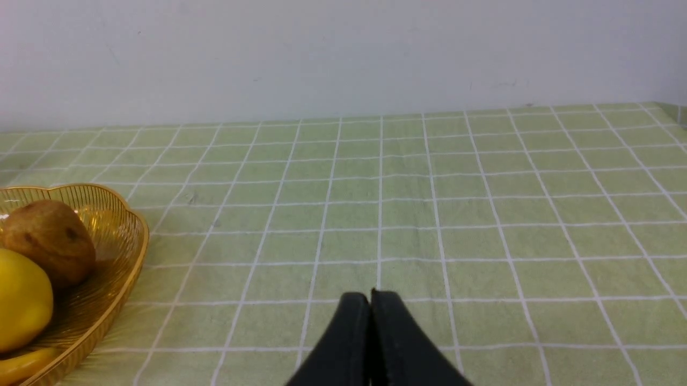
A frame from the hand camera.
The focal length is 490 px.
Distance of the spot at (647, 151) from the lens? -> approx. 50.0 centimeters
Which one is closer to the lens, the spot at (223, 48) or the spot at (454, 362), in this image? -> the spot at (454, 362)
What's the range from the camera to the spot at (589, 334)? -> approx. 32.0 centimeters
Please tell me the depth of the spot at (499, 46) as seen from the camera. -> approx. 55.9 centimeters
In this picture, how far from the camera is the spot at (633, 236)? -> approx. 39.5 centimeters
Please determine how far apart the spot at (223, 48) and the spot at (499, 46) are. -> approx. 32.2 centimeters
